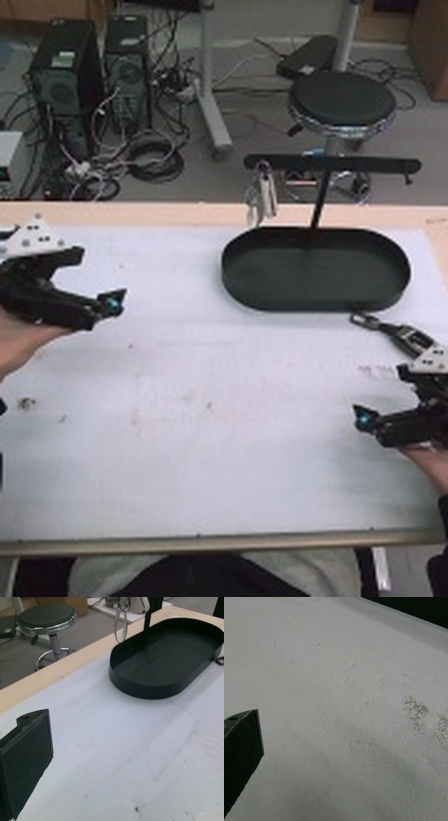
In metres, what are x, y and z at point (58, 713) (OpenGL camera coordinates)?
(-0.083, -0.008, -0.317)

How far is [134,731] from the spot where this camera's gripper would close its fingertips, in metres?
0.177

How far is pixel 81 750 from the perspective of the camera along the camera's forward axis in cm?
26.8

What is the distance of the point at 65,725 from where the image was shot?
0.301 m

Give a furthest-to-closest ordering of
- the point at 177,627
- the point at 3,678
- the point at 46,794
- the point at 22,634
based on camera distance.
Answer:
the point at 22,634 > the point at 3,678 > the point at 177,627 > the point at 46,794

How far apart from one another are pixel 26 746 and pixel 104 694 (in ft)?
0.901

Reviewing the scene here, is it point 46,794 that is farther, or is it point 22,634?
point 22,634

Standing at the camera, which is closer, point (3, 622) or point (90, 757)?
point (90, 757)

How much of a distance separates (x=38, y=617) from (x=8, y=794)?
1.178 m

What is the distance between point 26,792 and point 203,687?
0.345m

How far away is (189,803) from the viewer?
215mm

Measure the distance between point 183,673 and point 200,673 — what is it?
3.2 cm

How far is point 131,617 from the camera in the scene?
2006mm

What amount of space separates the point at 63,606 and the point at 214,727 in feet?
3.784

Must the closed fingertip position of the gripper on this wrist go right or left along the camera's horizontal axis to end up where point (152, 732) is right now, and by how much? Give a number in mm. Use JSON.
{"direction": "right", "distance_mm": 43}

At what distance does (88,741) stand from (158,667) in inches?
8.19

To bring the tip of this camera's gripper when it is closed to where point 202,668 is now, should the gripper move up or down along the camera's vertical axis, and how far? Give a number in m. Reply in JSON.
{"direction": "up", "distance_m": 0.083}

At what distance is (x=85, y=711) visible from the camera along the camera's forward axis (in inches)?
12.55

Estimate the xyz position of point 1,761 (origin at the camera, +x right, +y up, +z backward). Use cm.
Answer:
(-3.2, -1.5, -6.0)

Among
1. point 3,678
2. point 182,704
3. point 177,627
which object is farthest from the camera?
point 3,678

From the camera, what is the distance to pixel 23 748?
0.236ft

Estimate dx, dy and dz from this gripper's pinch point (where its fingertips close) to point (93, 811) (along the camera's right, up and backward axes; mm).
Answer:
(-33, -101, -102)

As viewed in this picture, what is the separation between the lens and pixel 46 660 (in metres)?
1.392

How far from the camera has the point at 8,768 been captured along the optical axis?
0.206ft

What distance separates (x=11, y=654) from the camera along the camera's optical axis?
5.473 feet

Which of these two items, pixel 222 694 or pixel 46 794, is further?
pixel 222 694

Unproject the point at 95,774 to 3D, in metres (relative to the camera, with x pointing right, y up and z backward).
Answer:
(-0.019, -0.079, -0.244)
